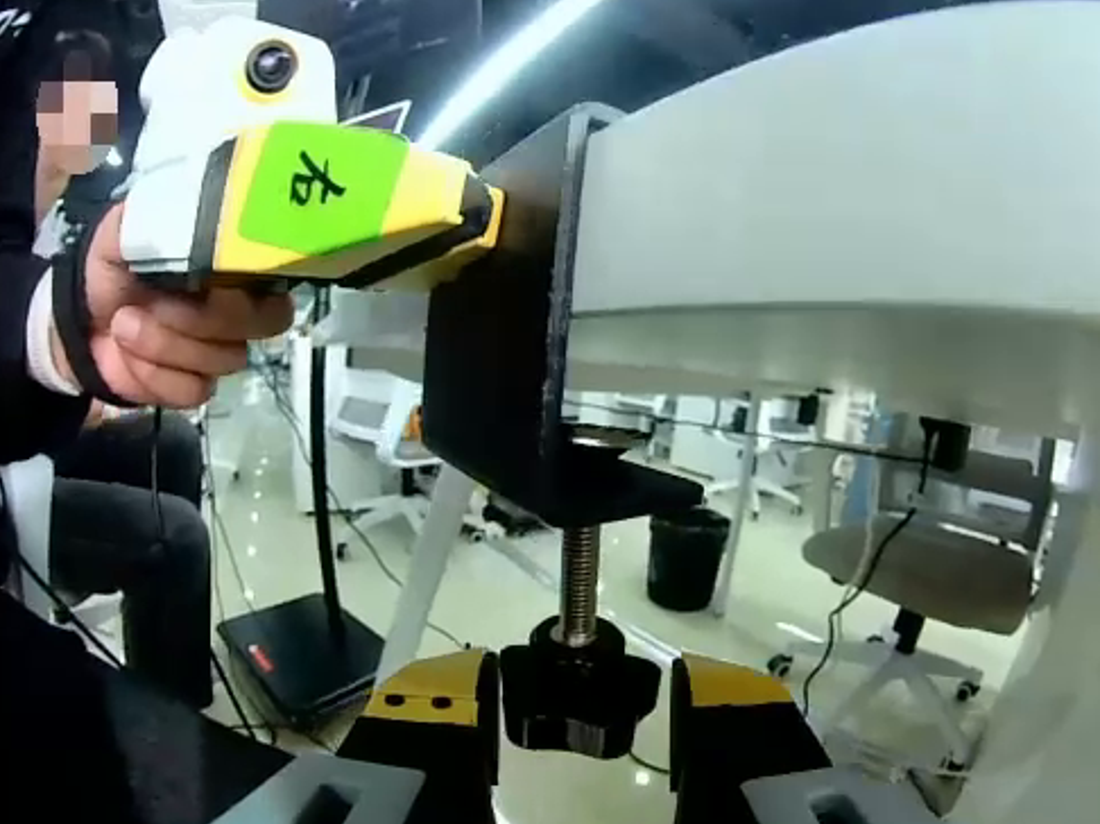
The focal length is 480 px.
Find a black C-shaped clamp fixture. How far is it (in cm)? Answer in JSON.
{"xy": [496, 379], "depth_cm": 6.8}
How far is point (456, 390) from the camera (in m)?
0.081
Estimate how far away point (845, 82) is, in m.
0.029
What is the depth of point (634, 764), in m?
0.744
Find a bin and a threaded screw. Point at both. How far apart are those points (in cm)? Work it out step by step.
Bin: at (693, 558), depth ≈ 139.9 cm
Threaded screw: at (578, 569), depth ≈ 9.2 cm
Offset across the image ≈ 48.8 cm
Depth offset = 139.9 − 9.2 = 130.7 cm
Total distance = √(offset across the image² + depth offset²) = √(48.8² + 130.7²) = 139.5 cm
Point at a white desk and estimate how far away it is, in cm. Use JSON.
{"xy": [938, 200], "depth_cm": 2.5}
